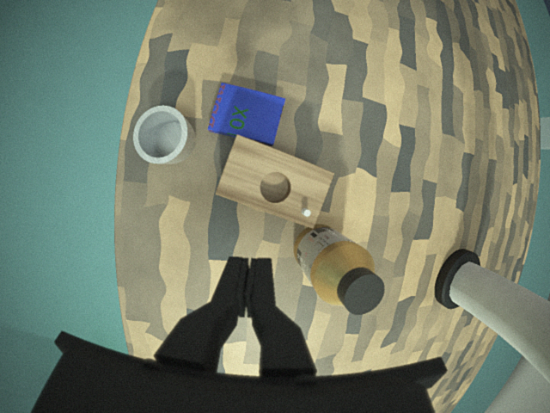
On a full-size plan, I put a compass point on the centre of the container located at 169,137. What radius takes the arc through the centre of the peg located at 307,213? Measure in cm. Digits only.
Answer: 12
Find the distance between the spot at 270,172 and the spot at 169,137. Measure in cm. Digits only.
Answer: 11
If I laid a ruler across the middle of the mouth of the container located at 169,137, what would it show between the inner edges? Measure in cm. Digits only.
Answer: 4
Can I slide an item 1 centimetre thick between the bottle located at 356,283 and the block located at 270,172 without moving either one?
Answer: Yes.
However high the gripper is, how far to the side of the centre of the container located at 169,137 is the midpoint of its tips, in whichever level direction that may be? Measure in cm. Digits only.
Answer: 10
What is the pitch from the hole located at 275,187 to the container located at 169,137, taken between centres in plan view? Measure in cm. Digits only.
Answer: 10
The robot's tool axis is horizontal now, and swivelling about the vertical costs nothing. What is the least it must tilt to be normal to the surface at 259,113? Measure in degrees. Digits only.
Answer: 90
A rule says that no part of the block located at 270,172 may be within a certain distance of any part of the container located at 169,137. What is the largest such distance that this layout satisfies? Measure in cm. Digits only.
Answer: 4
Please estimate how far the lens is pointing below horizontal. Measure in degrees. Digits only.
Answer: 79
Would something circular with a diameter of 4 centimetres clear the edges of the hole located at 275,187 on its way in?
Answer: No.
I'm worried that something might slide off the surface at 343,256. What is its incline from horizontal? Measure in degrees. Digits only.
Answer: 59
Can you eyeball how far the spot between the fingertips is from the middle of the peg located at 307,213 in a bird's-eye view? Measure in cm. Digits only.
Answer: 4
